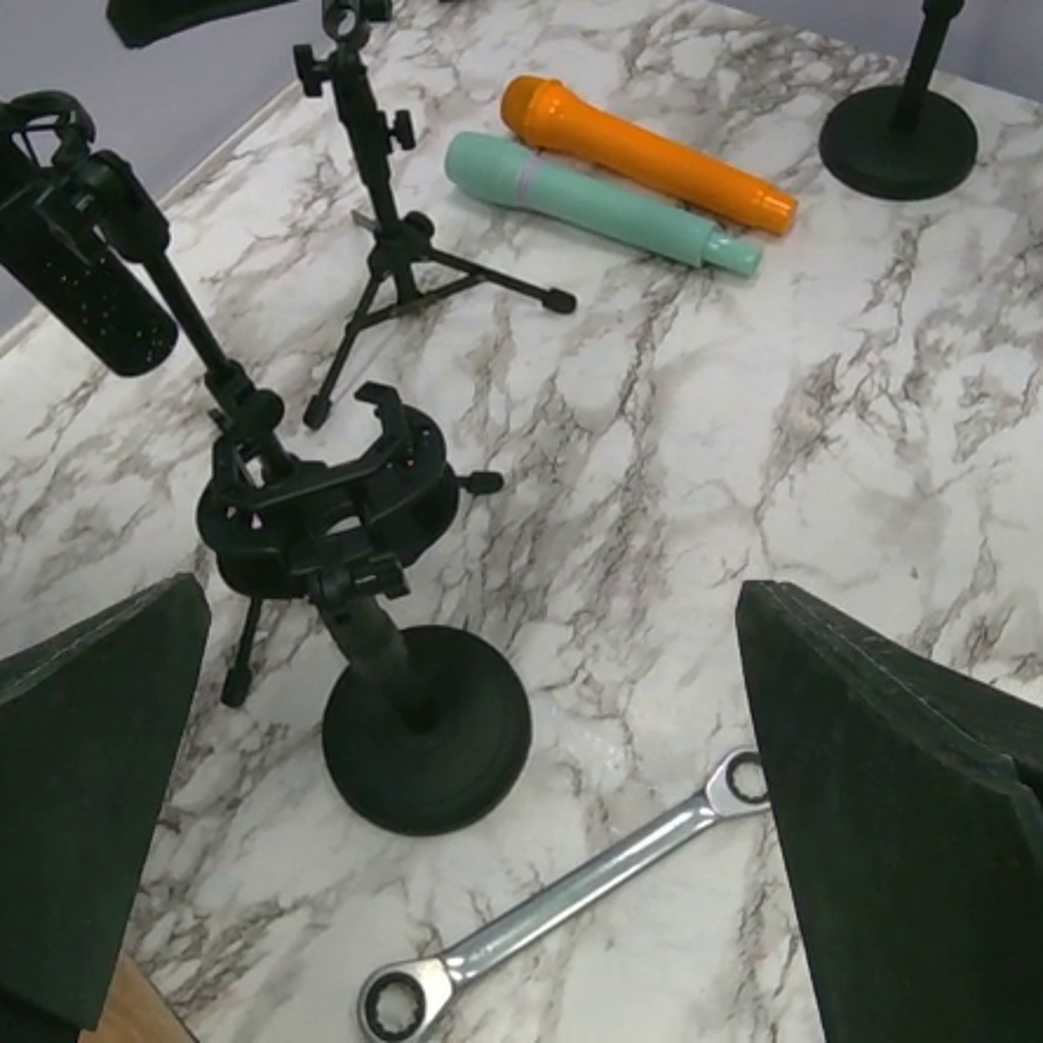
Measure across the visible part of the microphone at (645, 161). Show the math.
Actual size ≈ 23.4 cm
Opposite edges: (504, 94), (788, 229)
Size in pixels = sqrt((788 - 504)^2 + (229 - 94)^2) = 314 px
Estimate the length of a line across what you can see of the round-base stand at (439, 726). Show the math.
Actual size ≈ 10.7 cm
Opposite edges: (343, 795), (514, 674)
Size in pixels = sqrt((514 - 343)^2 + (795 - 674)^2) = 209 px
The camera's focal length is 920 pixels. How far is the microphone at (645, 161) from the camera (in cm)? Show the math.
Depth = focal length * actual size / size in pixels = 920 * 23.4 / 314 = 68.6 cm
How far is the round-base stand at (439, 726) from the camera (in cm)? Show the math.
Depth = focal length * actual size / size in pixels = 920 * 10.7 / 209 = 47.1 cm
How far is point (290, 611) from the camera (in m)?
0.532
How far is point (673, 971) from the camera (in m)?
0.424
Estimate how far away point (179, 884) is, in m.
0.462
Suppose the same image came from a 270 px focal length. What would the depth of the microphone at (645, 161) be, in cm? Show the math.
Depth = focal length * actual size / size in pixels = 270 * 23.4 / 314 = 20.1 cm
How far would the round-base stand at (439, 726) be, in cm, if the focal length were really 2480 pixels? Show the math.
Depth = focal length * actual size / size in pixels = 2480 * 10.7 / 209 = 127.0 cm
